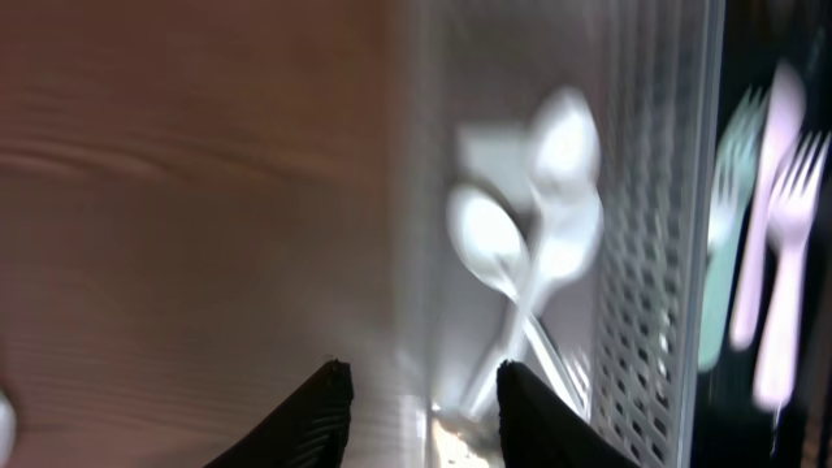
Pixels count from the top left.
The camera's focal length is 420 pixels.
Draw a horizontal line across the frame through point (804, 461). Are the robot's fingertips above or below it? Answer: The robot's fingertips appear above point (804, 461) in the frame.
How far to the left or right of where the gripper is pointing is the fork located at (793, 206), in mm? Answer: 225 millimetres to the right.
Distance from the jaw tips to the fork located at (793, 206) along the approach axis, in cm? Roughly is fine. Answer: 16 centimetres ahead.
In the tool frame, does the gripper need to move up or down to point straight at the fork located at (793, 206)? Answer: You'd move down.
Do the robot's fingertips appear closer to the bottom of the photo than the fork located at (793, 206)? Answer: Yes.
